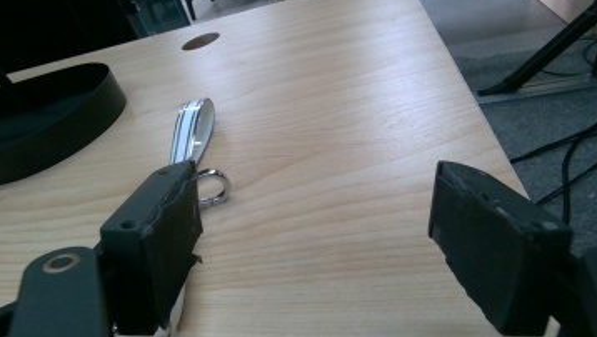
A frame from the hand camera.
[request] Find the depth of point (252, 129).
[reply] 0.251 meters
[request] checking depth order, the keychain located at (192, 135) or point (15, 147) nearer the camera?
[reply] The keychain located at (192, 135)
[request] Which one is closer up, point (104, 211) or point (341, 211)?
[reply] Point (341, 211)
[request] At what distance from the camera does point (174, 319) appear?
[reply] 0.147 meters
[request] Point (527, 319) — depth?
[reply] 0.072 meters
